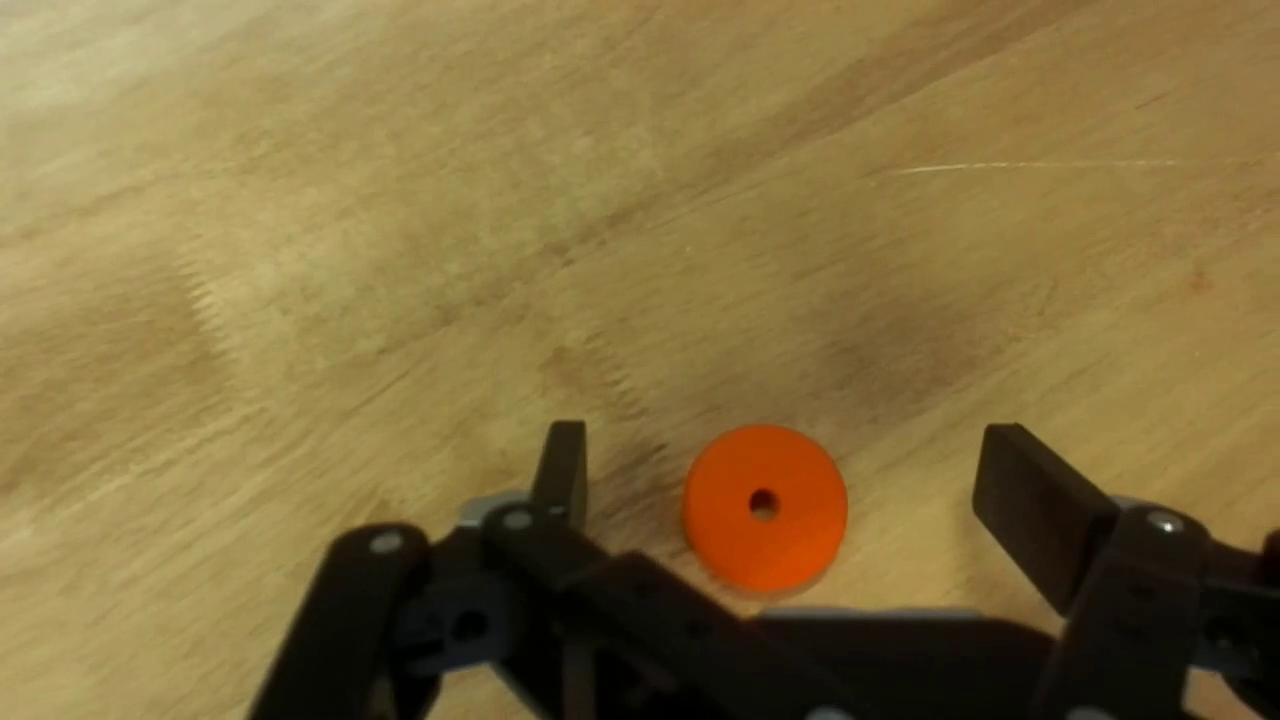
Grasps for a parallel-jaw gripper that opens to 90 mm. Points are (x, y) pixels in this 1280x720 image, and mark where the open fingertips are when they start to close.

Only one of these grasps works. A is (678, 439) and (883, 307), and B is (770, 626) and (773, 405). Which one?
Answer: B

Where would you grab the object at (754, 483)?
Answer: [[716, 390], [802, 633]]

